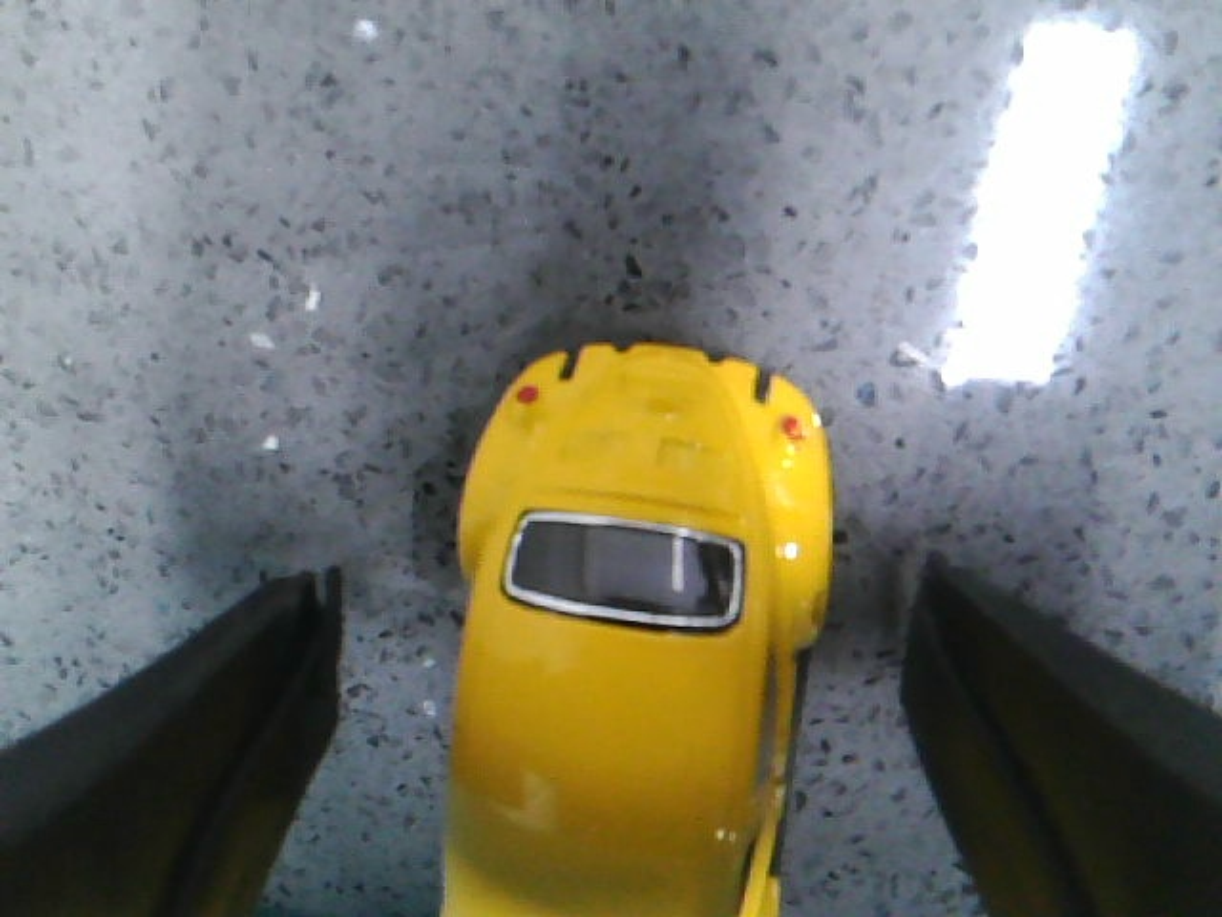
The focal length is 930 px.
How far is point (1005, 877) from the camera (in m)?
0.087
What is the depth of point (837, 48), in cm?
11.3
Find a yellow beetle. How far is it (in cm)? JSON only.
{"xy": [646, 514], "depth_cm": 10.0}
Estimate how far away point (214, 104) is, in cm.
13.1
